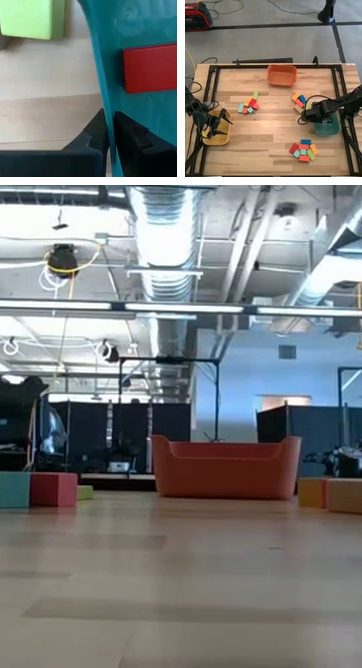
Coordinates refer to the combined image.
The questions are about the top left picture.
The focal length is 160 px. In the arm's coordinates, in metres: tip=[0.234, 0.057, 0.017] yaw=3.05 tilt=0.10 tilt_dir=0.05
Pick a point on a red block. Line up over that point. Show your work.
Red block: pixel (172, 66)
Where the gripper would land: (111, 105)
Offset right in the image ≈ 0.038 m
Offset up in the image ≈ 0.035 m
Image right, in the arm's axes = (cos(yaw), sin(yaw)) = (cos(3.05), sin(3.05)) = (-0.996, 0.091)
Image up, in the arm's axes = (-sin(yaw), cos(yaw)) = (-0.091, -0.996)
Move = offset right × image right + offset up × image up = 0.038 × (-0.996, 0.091) + 0.035 × (-0.091, -0.996) = (-0.041, -0.031) m
Target = tip + move = (0.234, 0.057) + (-0.041, -0.031) = (0.193, 0.026) m
Length of the move = √((-0.041)² + (-0.031)²) = 0.051 m
Lined up before moving (within 0.02 m)? 0.051 ≥ 0.02, so no
